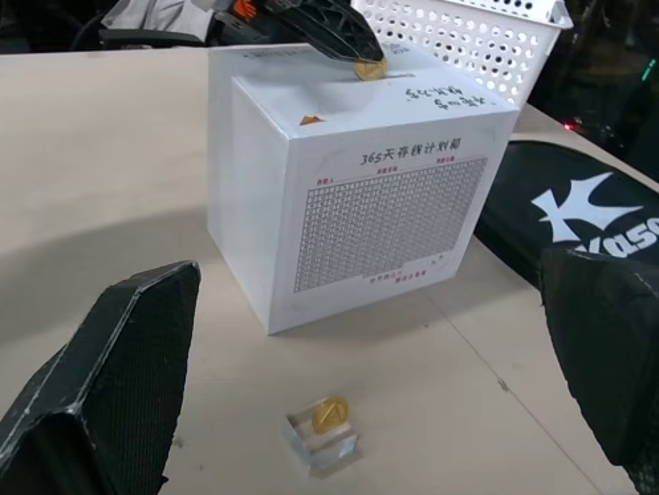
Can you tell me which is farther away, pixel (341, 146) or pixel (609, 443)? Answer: Pixel (341, 146).
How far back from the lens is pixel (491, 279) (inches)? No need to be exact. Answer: Approx. 17 inches.
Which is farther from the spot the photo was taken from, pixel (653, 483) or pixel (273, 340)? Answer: Pixel (273, 340).
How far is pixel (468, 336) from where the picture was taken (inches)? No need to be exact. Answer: Approx. 15 inches.
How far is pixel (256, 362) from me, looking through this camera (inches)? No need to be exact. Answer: Approx. 13 inches.
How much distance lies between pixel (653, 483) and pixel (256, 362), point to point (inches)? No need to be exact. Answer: Approx. 11 inches.
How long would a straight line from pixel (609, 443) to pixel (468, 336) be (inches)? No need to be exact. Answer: Approx. 12 inches.
